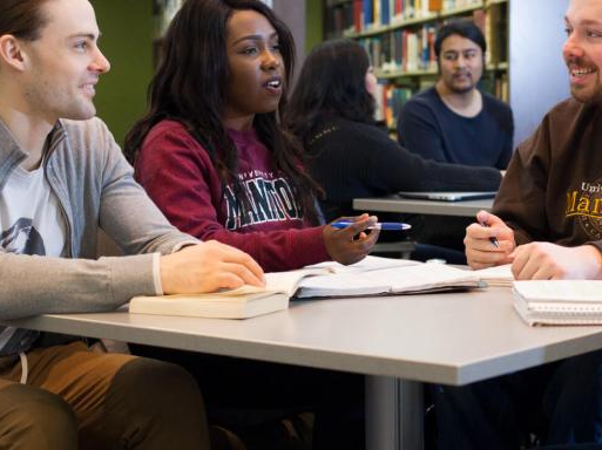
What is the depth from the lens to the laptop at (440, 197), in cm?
407.8
